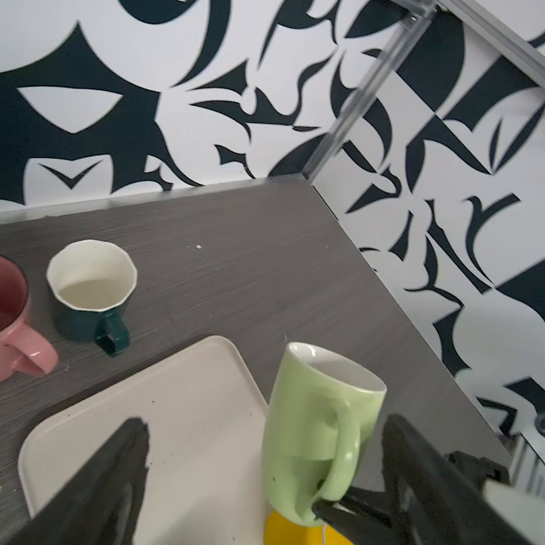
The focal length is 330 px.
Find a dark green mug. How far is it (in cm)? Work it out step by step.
Pixel: (90, 272)
Endpoints: (84, 341), (95, 240)
Size in pixels = √((95 − 84)² + (341 − 240)²) = 102 px
Real size ≈ 10.9 cm
Distance = focal length × real size / size in pixels = 330 × 10.9 / 102 = 35.3 cm
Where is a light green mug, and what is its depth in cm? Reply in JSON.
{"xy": [326, 399], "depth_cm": 21.9}
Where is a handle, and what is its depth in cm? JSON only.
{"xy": [38, 362], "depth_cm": 29.3}
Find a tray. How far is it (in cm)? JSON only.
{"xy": [198, 401], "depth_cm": 43.5}
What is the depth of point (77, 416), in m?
0.366
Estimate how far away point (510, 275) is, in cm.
64.2
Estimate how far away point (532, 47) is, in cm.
53.8
